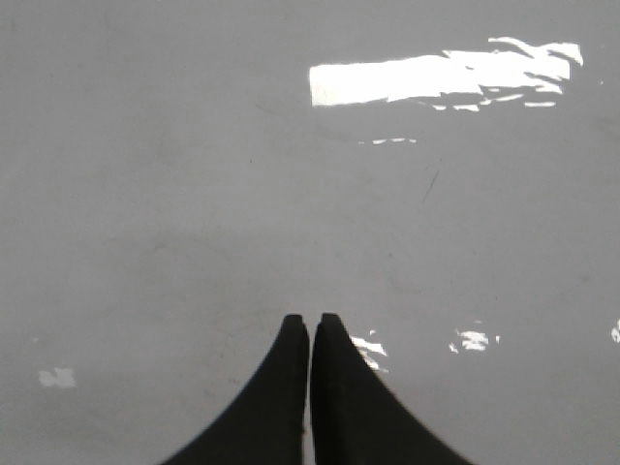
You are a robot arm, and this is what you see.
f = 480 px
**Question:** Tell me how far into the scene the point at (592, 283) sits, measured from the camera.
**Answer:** The depth is 0.220 metres.

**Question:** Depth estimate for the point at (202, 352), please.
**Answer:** The point at (202, 352) sits about 0.214 metres away.

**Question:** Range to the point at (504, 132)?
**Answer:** I'd estimate 0.233 metres.

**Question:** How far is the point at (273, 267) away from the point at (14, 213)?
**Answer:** They're about 0.122 metres apart.

